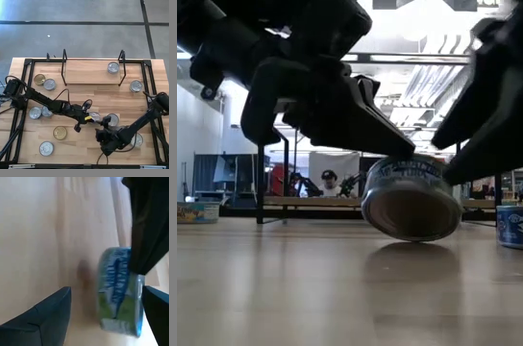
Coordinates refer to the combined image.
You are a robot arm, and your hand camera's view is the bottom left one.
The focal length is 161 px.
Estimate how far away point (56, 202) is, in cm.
18.4
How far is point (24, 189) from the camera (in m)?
0.164
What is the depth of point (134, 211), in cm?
12.2
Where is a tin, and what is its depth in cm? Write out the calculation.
Position in the image: (120, 292)
Opposite edges: (119, 332), (122, 247)
Size in pixels = sqrt((122 - 119)^2 + (332 - 247)^2) = 85 px
True size ≈ 6.8 cm
Distance = focal length * true size / size in pixels = 161 * 6.8 / 85 = 12.9 cm
